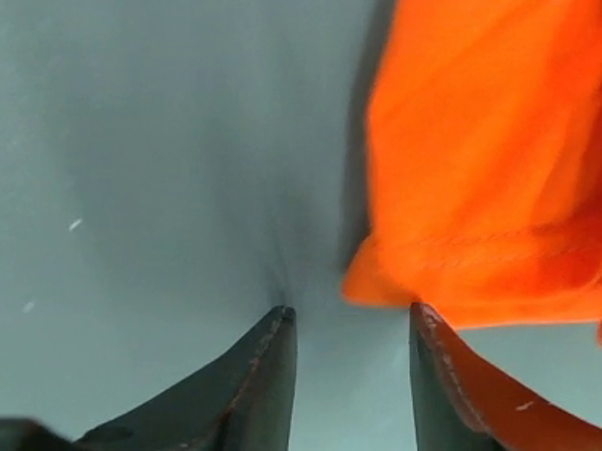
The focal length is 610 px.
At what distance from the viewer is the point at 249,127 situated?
0.431 ft

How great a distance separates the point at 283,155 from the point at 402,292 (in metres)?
0.04

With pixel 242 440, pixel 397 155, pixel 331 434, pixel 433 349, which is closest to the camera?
pixel 242 440

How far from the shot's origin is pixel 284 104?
131 millimetres

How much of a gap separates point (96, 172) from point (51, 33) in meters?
0.03

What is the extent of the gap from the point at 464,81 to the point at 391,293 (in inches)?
1.99

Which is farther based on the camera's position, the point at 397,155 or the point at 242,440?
the point at 397,155

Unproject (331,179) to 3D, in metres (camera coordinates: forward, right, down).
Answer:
(0.138, 0.007, -0.010)

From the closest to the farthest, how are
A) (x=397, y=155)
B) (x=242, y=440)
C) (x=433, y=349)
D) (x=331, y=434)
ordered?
1. (x=242, y=440)
2. (x=433, y=349)
3. (x=397, y=155)
4. (x=331, y=434)

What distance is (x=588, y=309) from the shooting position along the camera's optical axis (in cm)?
14.4

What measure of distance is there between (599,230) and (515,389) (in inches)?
2.55

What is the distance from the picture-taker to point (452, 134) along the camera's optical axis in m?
0.13

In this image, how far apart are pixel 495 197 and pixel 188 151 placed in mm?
69

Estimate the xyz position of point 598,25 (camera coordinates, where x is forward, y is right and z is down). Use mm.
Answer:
(123, 62, -42)

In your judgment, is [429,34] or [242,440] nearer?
[242,440]

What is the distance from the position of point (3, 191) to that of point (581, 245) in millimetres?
128

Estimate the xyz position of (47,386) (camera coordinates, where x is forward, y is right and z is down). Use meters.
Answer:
(0.148, -0.060, 0.039)

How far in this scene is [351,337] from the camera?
0.15 metres

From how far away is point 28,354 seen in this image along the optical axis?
0.14m

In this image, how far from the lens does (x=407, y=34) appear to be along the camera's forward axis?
122mm

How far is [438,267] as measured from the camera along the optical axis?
13.8 centimetres

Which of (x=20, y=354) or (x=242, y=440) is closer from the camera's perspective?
(x=242, y=440)

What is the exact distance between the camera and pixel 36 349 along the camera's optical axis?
0.14 metres
